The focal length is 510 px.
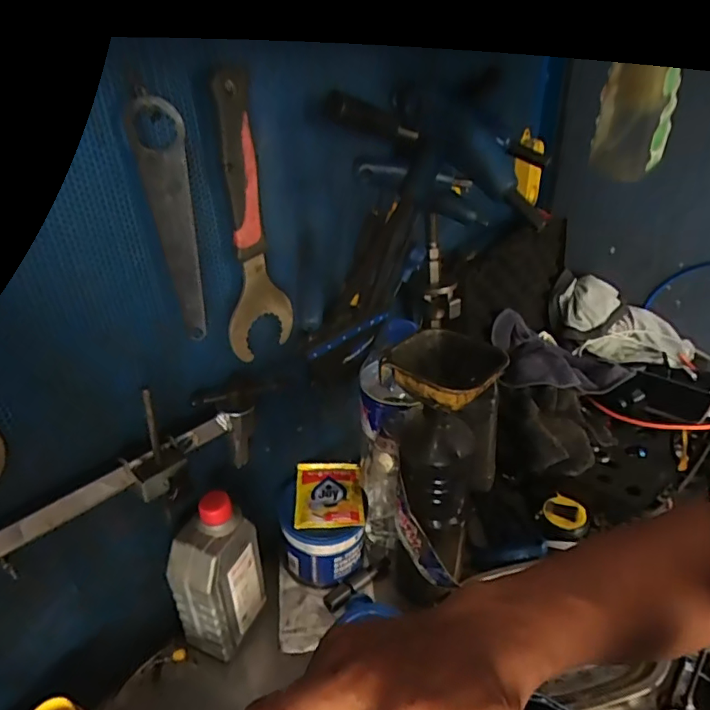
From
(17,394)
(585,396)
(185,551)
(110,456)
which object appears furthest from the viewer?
(585,396)

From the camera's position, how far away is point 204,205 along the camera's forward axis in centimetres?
44.5

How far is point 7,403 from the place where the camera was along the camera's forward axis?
38.1 centimetres

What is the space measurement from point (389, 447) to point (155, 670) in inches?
13.20

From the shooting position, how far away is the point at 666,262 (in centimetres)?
89.5

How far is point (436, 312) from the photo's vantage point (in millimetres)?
680

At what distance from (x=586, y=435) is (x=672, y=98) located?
1.392 ft

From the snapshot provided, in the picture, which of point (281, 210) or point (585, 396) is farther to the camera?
point (585, 396)

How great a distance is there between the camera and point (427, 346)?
1.652ft

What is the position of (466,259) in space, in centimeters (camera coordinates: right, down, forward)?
(15.4, -13.1, 71.0)

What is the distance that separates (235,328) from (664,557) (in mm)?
377

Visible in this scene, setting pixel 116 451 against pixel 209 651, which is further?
pixel 209 651

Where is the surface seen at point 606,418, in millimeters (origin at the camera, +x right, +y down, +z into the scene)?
(378, 95, 772)

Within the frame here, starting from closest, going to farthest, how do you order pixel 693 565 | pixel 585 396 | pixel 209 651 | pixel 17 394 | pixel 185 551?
pixel 693 565 → pixel 17 394 → pixel 185 551 → pixel 209 651 → pixel 585 396

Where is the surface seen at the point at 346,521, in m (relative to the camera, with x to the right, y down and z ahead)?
(-0.010, 0.188, 0.580)

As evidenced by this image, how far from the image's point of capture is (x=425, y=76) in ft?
1.138

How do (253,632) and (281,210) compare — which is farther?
(253,632)

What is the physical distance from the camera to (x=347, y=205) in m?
0.534

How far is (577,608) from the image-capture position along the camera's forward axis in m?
0.287

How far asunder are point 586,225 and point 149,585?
0.759 meters

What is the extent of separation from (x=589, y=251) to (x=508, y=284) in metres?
0.146

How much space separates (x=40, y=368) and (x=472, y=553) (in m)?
0.521

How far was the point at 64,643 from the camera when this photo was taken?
46.8cm
